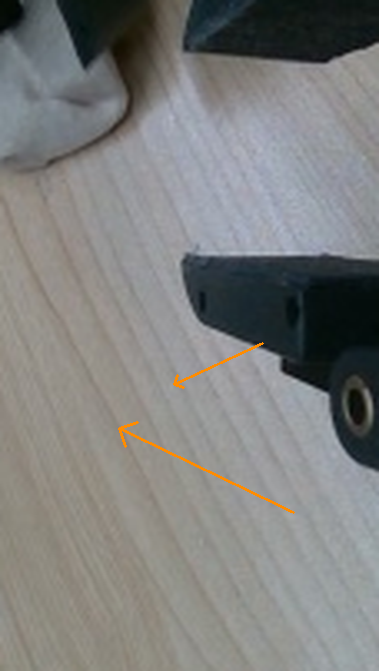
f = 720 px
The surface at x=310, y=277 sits 7.6 centimeters from the camera.
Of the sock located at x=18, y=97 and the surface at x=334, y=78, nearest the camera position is the surface at x=334, y=78.
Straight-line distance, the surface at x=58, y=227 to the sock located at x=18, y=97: 3.8 centimeters.
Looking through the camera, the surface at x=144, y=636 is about 19.3 centimeters away.
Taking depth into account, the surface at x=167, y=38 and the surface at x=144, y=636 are 15.3 centimeters apart.
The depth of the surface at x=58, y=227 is 20.8 centimeters.
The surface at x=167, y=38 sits 18.3 centimeters from the camera.
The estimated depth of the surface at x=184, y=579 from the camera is 18.6 centimeters.
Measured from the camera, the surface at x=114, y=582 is 19.9 centimeters away.
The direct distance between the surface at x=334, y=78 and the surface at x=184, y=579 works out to 12.5 centimeters.
